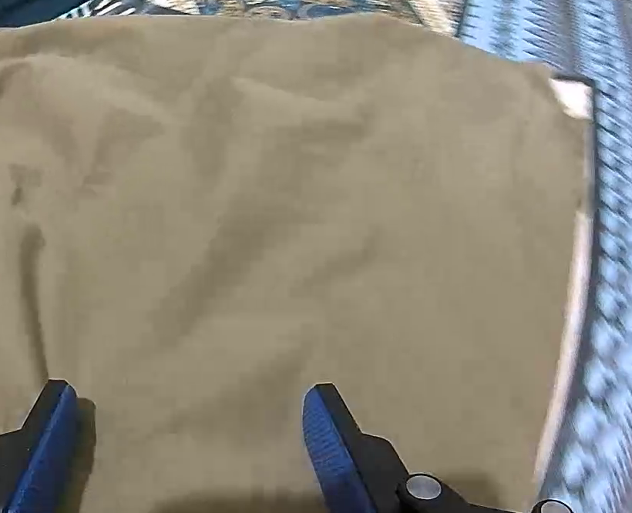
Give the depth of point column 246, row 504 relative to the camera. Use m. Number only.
0.112
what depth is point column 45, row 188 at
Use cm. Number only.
15.2
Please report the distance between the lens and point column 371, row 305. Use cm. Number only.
15.6
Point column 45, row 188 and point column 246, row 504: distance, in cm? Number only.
12.9
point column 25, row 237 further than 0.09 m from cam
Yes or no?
yes
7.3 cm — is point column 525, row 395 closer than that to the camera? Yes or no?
no
